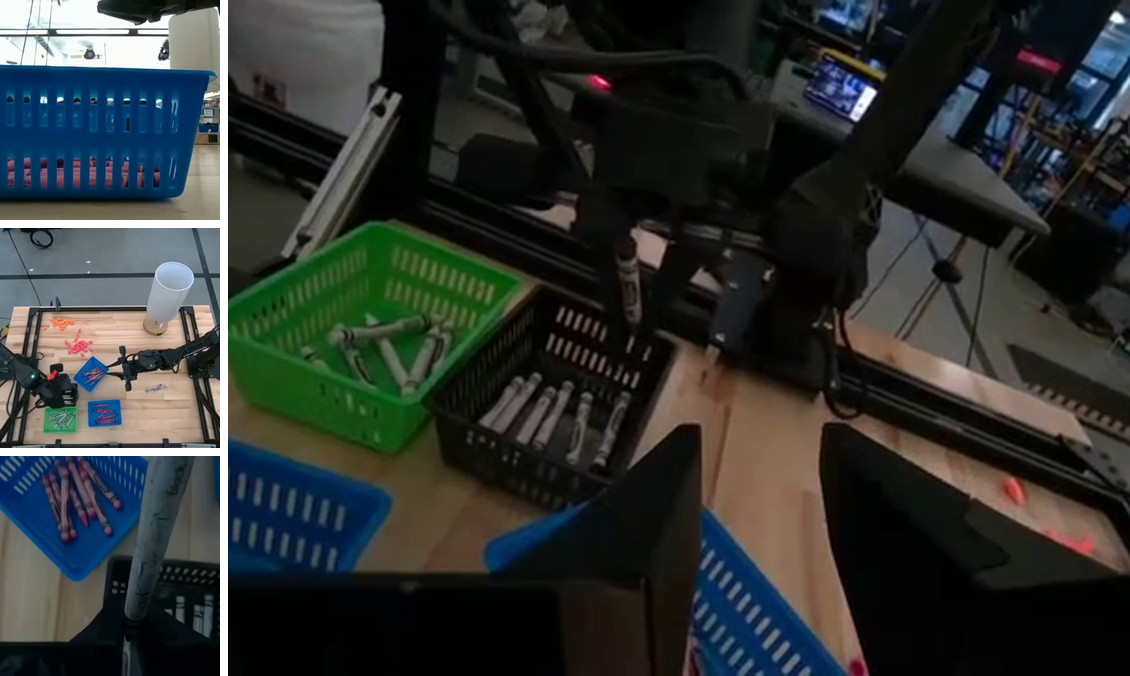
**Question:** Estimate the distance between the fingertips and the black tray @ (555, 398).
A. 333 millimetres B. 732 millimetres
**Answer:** A.

